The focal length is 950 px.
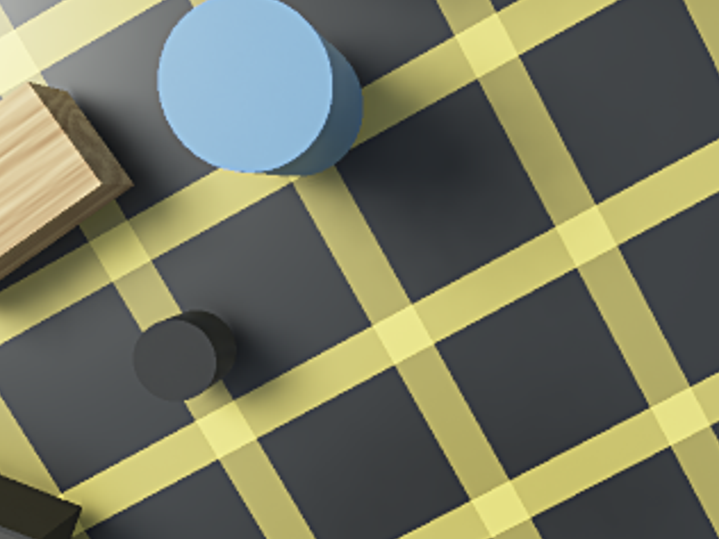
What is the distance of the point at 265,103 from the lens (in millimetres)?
173

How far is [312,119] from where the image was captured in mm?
172

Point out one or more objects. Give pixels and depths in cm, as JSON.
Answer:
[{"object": "cylinder", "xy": [258, 89], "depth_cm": 17.3}, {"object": "cap", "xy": [185, 355], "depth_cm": 20.5}]

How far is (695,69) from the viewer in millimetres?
202

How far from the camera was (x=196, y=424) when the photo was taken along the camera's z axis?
22.3 centimetres

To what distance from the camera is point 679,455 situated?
8.21 inches

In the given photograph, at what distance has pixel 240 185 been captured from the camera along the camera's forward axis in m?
0.217
